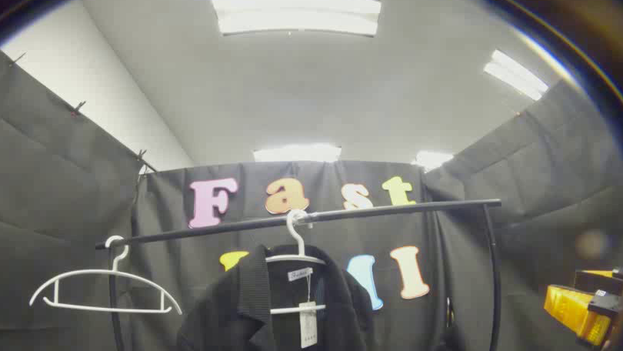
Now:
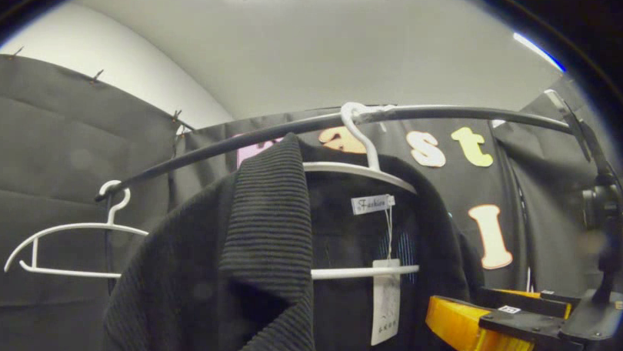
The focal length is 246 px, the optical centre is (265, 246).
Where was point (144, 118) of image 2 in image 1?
[114, 157]
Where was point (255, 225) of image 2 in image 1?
[250, 295]
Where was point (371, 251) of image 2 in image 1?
[298, 298]
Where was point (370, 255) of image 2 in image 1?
[297, 301]
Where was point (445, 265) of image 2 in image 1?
[341, 305]
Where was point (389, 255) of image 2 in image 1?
[308, 300]
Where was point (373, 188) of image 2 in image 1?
[300, 265]
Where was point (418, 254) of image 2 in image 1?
[325, 299]
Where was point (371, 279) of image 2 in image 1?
[298, 313]
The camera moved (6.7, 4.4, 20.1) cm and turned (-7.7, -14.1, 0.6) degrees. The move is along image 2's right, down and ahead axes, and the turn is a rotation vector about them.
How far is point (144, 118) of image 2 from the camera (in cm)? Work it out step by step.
In image 1: (114, 157)
Lens distortion: too large to triangulate
Depth by eye ~ 106.0 cm
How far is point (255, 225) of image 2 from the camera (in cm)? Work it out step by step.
In image 1: (250, 295)
Lens distortion: too large to triangulate
Depth by eye ~ 13.0 cm
